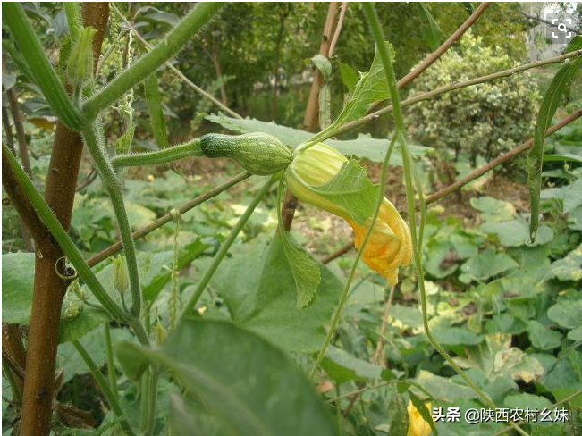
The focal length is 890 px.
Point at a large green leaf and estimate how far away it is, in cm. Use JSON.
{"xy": [300, 137], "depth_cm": 87.2}
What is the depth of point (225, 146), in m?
0.692
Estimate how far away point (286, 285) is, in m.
0.927
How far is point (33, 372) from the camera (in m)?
0.739
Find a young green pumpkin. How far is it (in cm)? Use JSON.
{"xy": [248, 151], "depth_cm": 70.3}
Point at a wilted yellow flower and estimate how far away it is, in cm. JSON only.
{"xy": [385, 227], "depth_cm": 73.4}
